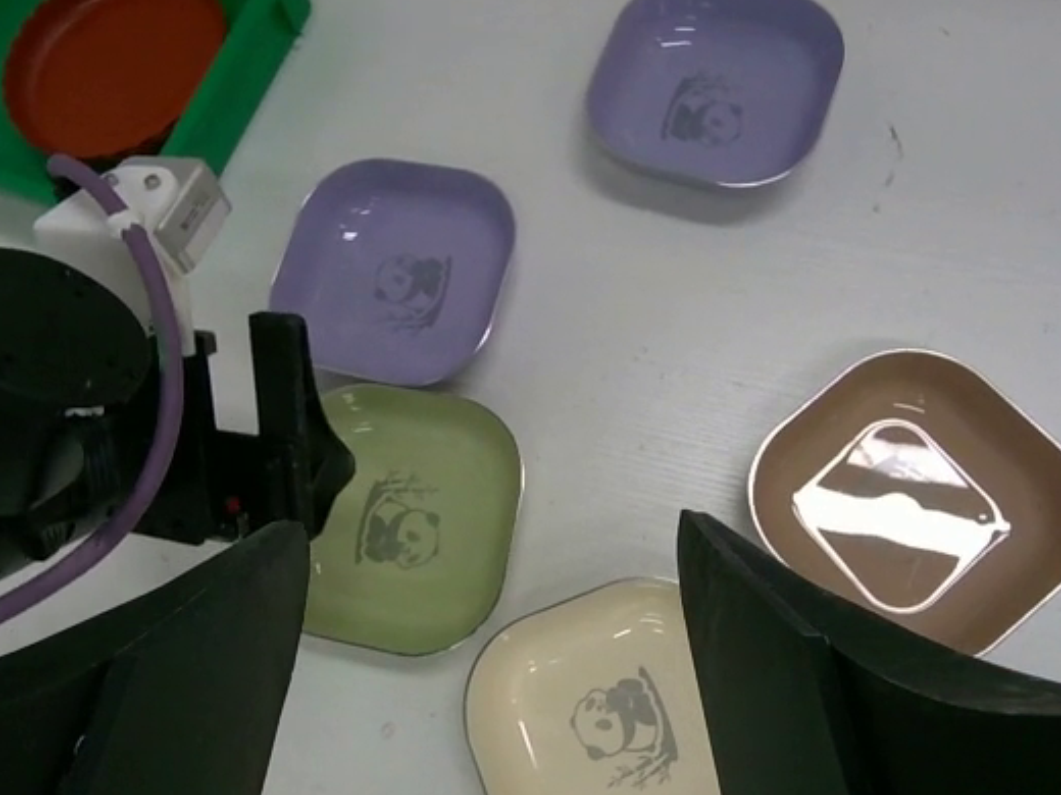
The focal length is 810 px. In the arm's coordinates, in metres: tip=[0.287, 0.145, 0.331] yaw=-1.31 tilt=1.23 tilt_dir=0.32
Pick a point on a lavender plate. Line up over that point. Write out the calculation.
Lavender plate: at (390, 272)
Going straight down, the gripper lands at: (602, 657)
Error right in the picture: about -0.124 m
Error up in the picture: about 0.240 m
Picture right, in the arm's axes = (cos(yaw), sin(yaw)) = (cos(-1.31), sin(-1.31)) = (0.258, -0.966)
Picture up, in the arm's axes = (-sin(yaw), cos(yaw)) = (0.966, 0.258)
Move = error right * picture right + error up * picture up = -0.124 * (0.258, -0.966) + 0.240 * (0.966, 0.258) = (0.200, 0.182) m
Target = tip + move = (0.287, 0.145) + (0.200, 0.182) = (0.487, 0.327) m
Distance to move = sqrt(0.200^2 + 0.182^2) = 0.270 m
Already lined up (within 0.02 m)? 0.270 >= 0.02, so no
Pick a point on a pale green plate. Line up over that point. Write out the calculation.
Pale green plate: at (409, 555)
Going straight down, the gripper lands at: (602, 657)
Error right in the picture: about -0.108 m
Error up in the picture: about 0.059 m
Picture right, in the arm's axes = (cos(yaw), sin(yaw)) = (cos(-1.31), sin(-1.31)) = (0.258, -0.966)
Picture up, in the arm's axes = (-sin(yaw), cos(yaw)) = (0.966, 0.258)
Move = error right * picture right + error up * picture up = -0.108 * (0.258, -0.966) + 0.059 * (0.966, 0.258) = (0.029, 0.120) m
Target = tip + move = (0.287, 0.145) + (0.029, 0.120) = (0.316, 0.265) m
Distance to move = sqrt(0.029^2 + 0.120^2) = 0.123 m
Already lined up (within 0.02 m)? 0.123 >= 0.02, so no
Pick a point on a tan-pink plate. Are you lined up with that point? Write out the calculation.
Tan-pink plate: at (913, 494)
Going straight down, the gripper lands at: (602, 657)
Error right in the picture: about 0.169 m
Error up in the picture: about 0.079 m
Picture right, in the arm's axes = (cos(yaw), sin(yaw)) = (cos(-1.31), sin(-1.31)) = (0.258, -0.966)
Picture up, in the arm's axes = (-sin(yaw), cos(yaw)) = (0.966, 0.258)
Move = error right * picture right + error up * picture up = 0.169 * (0.258, -0.966) + 0.079 * (0.966, 0.258) = (0.120, -0.143) m
Target = tip + move = (0.287, 0.145) + (0.120, -0.143) = (0.407, 0.002) m
Distance to move = sqrt(0.120^2 + (-0.143)^2) = 0.187 m
Lined up (within 0.02 m)? 0.187 >= 0.02, so no
